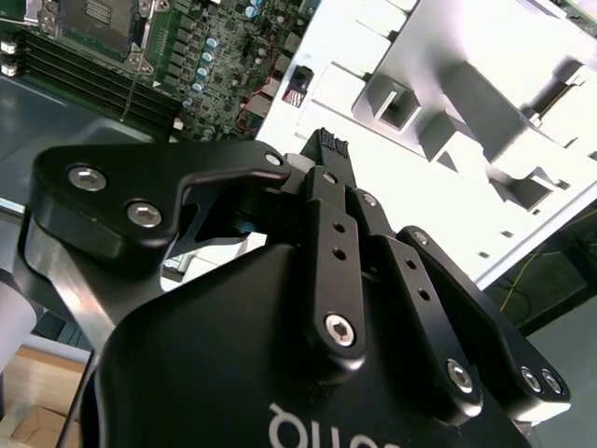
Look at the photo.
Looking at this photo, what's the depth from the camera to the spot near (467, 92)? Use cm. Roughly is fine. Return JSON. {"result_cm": 30}
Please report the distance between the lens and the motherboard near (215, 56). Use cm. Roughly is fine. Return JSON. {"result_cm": 31}
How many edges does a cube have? Twelve edges
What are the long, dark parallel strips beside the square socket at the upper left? Memory slots
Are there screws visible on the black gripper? Yes, several silver screws are visible on the black gripper.
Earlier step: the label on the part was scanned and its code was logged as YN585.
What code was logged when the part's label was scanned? The logged code was YN585.
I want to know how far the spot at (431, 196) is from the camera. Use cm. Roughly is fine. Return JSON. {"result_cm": 42}
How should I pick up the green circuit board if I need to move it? Hold it by its edges and avoid touching the components or contacts.
